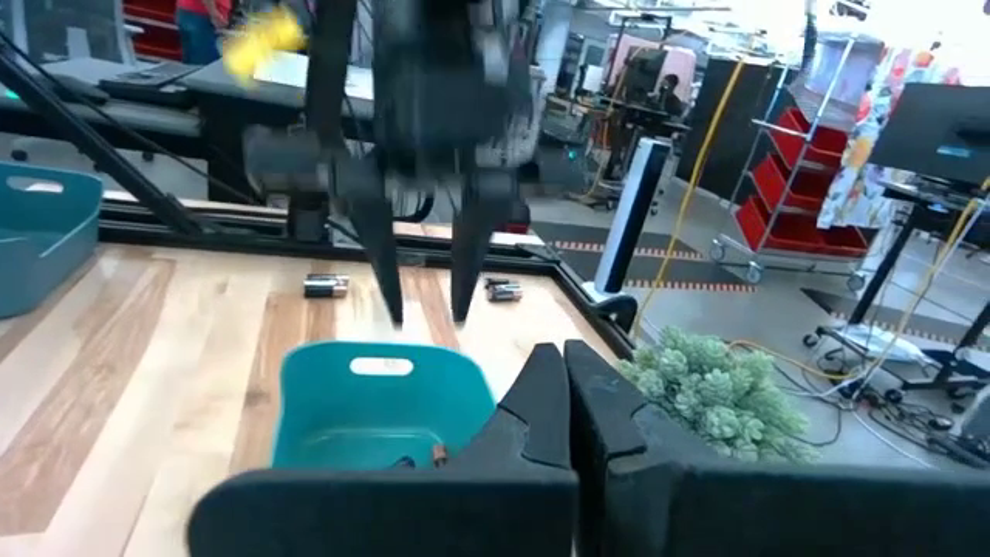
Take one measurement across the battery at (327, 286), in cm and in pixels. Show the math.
True size ≈ 5.1 cm
Edge pixels: (303, 286), (348, 286)
Size in pixels = 348 − 303 = 45 px
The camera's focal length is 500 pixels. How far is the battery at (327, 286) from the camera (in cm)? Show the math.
Depth = focal length × true size ÷ size in pixels = 500 × 5.1 ÷ 45 = 56.7 cm
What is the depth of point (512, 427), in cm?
6.8
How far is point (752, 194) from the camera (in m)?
3.907
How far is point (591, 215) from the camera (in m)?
4.394
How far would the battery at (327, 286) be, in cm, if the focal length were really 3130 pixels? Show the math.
Depth = focal length × true size ÷ size in pixels = 3130 × 5.1 ÷ 45 = 354.7 cm
